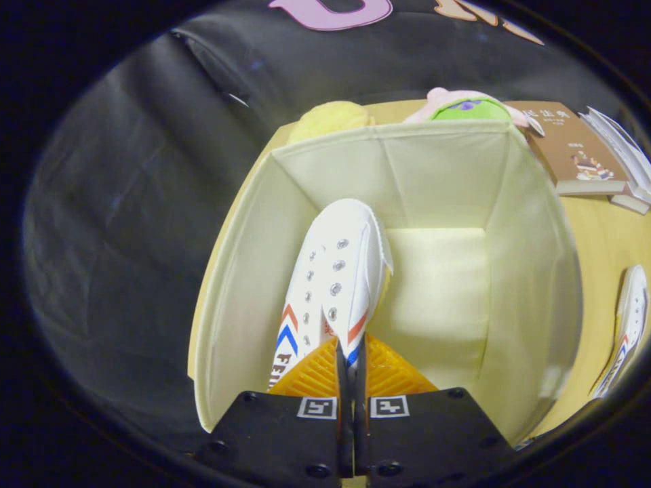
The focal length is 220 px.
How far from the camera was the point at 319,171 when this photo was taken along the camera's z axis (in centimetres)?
19.8

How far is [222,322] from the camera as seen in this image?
5.08 inches

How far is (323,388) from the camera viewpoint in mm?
80

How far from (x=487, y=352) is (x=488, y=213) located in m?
0.169

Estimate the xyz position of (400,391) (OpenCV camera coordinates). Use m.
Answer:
(0.030, 0.073, 0.072)

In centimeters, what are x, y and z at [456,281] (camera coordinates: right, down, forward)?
(14.2, 4.7, 20.9)

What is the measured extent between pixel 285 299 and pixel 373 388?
0.128 m

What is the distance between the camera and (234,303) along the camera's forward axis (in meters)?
0.142

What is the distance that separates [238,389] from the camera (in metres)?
0.123

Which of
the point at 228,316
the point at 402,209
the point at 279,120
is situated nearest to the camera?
the point at 228,316

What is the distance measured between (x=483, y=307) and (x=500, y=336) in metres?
0.056

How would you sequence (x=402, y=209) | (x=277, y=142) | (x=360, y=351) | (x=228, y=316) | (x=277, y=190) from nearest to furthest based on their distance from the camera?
(x=360, y=351) < (x=228, y=316) < (x=277, y=190) < (x=402, y=209) < (x=277, y=142)

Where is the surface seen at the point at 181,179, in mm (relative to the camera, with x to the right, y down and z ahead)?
(-468, -238, 575)

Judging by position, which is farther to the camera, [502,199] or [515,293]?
[502,199]

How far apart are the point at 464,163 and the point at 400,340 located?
0.704 ft

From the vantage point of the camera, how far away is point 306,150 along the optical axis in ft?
0.577

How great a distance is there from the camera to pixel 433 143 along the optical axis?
0.431 feet

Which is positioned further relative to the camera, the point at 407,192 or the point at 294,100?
the point at 294,100

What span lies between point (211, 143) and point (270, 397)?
81.4cm

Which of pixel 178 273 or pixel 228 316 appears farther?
pixel 178 273

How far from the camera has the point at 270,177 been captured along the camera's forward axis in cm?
18.0

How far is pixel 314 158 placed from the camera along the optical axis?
184 millimetres

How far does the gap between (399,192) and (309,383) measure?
19.3 cm
